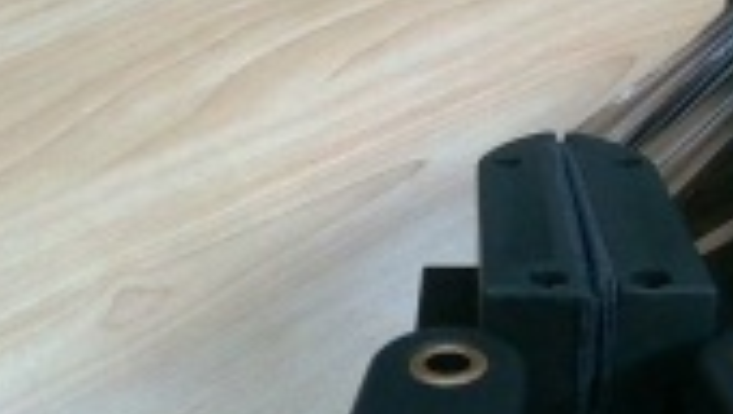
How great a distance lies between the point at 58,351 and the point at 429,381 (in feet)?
0.73

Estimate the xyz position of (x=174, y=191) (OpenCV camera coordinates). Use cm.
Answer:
(-5.9, -0.5, 30.5)

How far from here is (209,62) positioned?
0.34 meters

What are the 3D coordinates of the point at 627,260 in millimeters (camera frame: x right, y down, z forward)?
(24, 5, 83)

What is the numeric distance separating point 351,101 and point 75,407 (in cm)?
13.3

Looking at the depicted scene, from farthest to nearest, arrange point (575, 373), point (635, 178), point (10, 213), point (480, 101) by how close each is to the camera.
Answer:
point (480, 101)
point (10, 213)
point (635, 178)
point (575, 373)

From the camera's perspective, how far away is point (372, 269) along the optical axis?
29.3 cm

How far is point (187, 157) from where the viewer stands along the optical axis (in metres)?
0.31

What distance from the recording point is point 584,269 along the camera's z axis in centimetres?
8.3

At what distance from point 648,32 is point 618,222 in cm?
28.9

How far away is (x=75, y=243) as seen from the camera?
29.3cm

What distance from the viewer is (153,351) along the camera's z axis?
27.5 centimetres

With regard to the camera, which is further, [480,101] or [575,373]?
[480,101]

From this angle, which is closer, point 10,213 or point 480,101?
point 10,213

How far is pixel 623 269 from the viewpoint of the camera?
8.2cm

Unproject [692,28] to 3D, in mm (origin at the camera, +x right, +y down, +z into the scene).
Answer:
(130, -71, 360)

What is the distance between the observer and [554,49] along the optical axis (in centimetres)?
34.9

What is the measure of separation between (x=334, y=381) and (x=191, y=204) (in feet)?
0.24

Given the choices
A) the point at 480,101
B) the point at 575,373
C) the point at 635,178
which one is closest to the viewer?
the point at 575,373

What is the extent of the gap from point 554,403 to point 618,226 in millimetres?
19

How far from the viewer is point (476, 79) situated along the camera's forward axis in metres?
0.34
